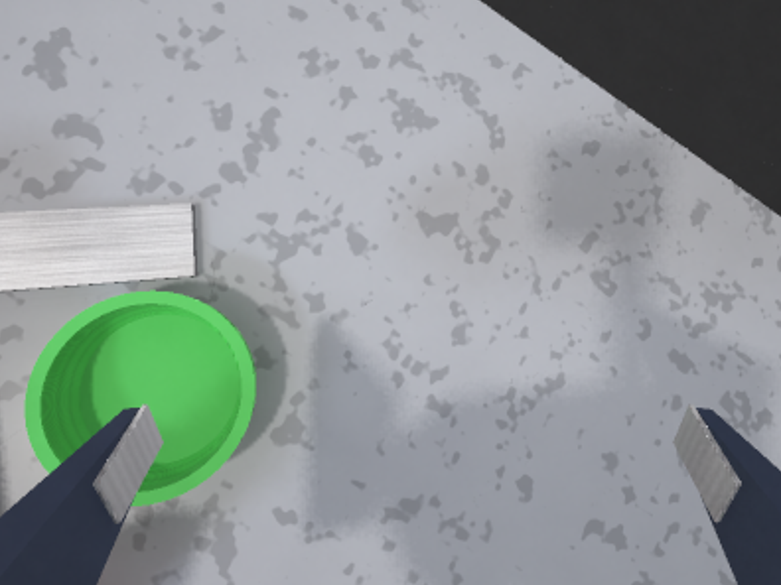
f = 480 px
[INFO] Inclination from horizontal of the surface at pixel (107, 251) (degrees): 0
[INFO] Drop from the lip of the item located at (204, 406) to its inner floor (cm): 1.5
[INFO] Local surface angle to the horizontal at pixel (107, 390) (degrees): 0
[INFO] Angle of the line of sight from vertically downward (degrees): 8
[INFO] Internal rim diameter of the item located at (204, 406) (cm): 5.3
